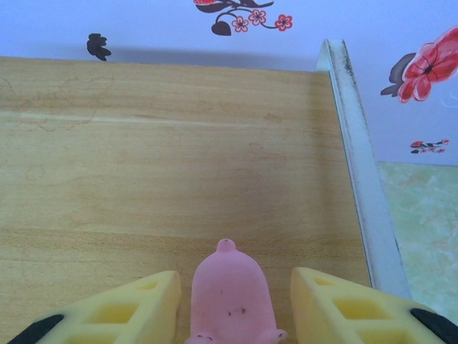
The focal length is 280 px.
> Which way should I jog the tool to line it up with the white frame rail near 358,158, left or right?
right
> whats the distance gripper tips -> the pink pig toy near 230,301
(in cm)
0.6 cm
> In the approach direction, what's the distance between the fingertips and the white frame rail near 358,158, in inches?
1.9 in
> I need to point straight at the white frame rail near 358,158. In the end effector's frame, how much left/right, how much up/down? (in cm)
right by 5.6 cm; up by 2.5 cm
